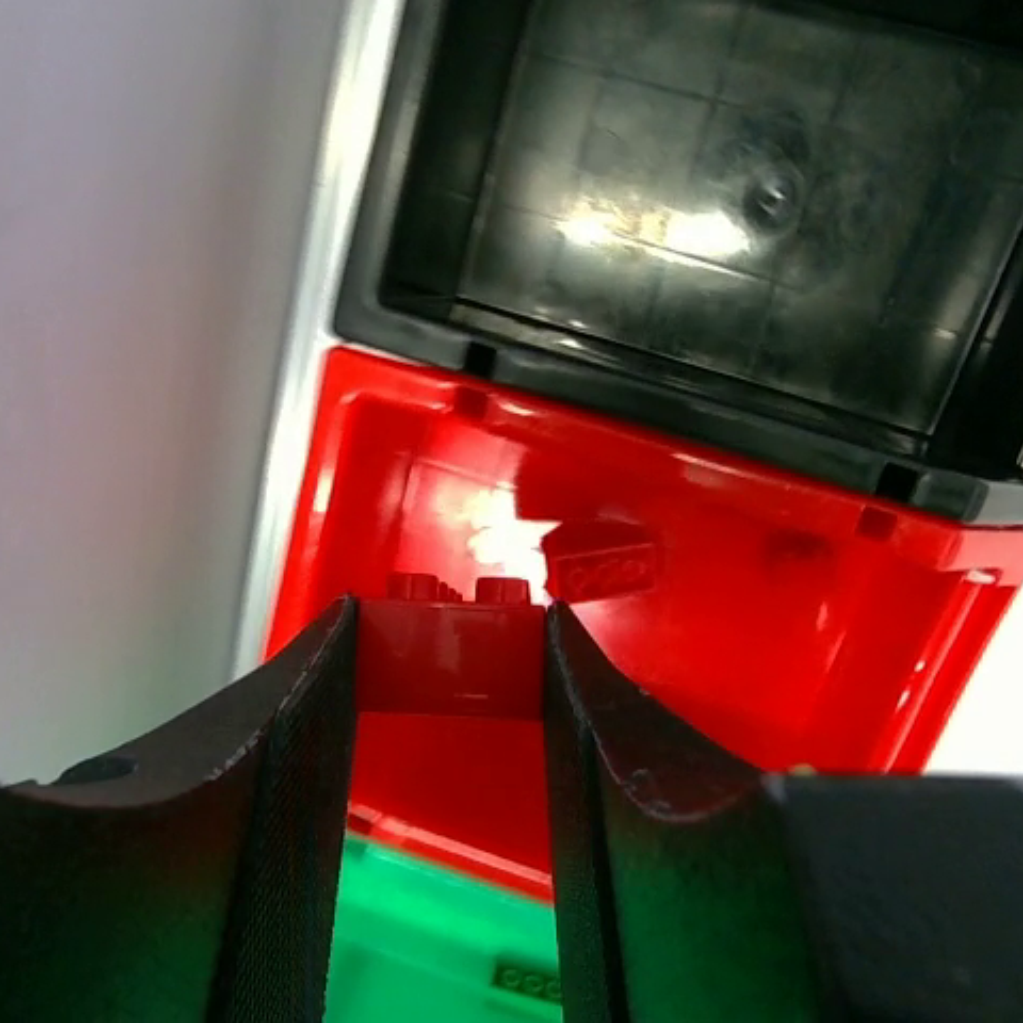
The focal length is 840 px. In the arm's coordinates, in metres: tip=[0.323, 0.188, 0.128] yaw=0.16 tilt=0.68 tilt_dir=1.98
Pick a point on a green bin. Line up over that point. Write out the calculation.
Green bin: at (425, 938)
Where the gripper would land: (452, 615)
Gap right in the image ~ -0.041 m
Gap up in the image ~ -0.176 m
Image right, in the arm's axes = (cos(yaw), sin(yaw)) = (cos(0.16), sin(0.16)) = (0.987, 0.159)
Image up, in the arm's axes = (-sin(yaw), cos(yaw)) = (-0.159, 0.987)
Move = gap right * image right + gap up * image up = -0.041 * (0.987, 0.159) + (-0.176) * (-0.159, 0.987) = (-0.012, -0.180) m
Target = tip + move = (0.323, 0.188) + (-0.012, -0.180) = (0.311, 0.008) m
Distance to move = sqrt((-0.012)**2 + (-0.180)**2) = 0.180 m
Lined up already (within 0.02 m)? 0.180 >= 0.02, so no
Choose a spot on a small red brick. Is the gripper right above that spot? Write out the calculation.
Small red brick: at (446, 651)
Where the gripper would land: (452, 615)
Gap right in the image ~ 0.002 m
Gap up in the image ~ -0.002 m
Image right, in the arm's axes = (cos(yaw), sin(yaw)) = (cos(0.16), sin(0.16)) = (0.987, 0.159)
Image up, in the arm's axes = (-sin(yaw), cos(yaw)) = (-0.159, 0.987)
Move = gap right * image right + gap up * image up = 0.002 * (0.987, 0.159) + (-0.002) * (-0.159, 0.987) = (0.002, -0.002) m
Target = tip + move = (0.323, 0.188) + (0.002, -0.002) = (0.325, 0.186) m
Distance to move = sqrt(0.002**2 + (-0.002)**2) = 0.003 m
Lined up (within 0.02 m)? 0.003 < 0.02, so yes
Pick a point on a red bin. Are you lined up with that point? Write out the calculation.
Red bin: at (766, 619)
Where the gripper would land: (452, 615)
Gap right in the image ~ 0.071 m
Gap up in the image ~ -0.037 m
Image right, in the arm's axes = (cos(yaw), sin(yaw)) = (cos(0.16), sin(0.16)) = (0.987, 0.159)
Image up, in the arm's axes = (-sin(yaw), cos(yaw)) = (-0.159, 0.987)
Move = gap right * image right + gap up * image up = 0.071 * (0.987, 0.159) + (-0.037) * (-0.159, 0.987) = (0.076, -0.025) m
Target = tip + move = (0.323, 0.188) + (0.076, -0.025) = (0.399, 0.163) m
Distance to move = sqrt(0.076**2 + (-0.025)**2) = 0.080 m
Lined up (within 0.02 m)? 0.080 >= 0.02, so no
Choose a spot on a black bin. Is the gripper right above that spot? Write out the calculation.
Black bin: at (702, 192)
Where the gripper would land: (452, 615)
Gap right in the image ~ 0.042 m
Gap up in the image ~ 0.087 m
Image right, in the arm's axes = (cos(yaw), sin(yaw)) = (cos(0.16), sin(0.16)) = (0.987, 0.159)
Image up, in the arm's axes = (-sin(yaw), cos(yaw)) = (-0.159, 0.987)
Move = gap right * image right + gap up * image up = 0.042 * (0.987, 0.159) + 0.087 * (-0.159, 0.987) = (0.028, 0.093) m
Target = tip + move = (0.323, 0.188) + (0.028, 0.093) = (0.351, 0.281) m
Distance to move = sqrt(0.028**2 + 0.093**2) = 0.097 m
Lined up (within 0.02 m)? 0.097 >= 0.02, so no
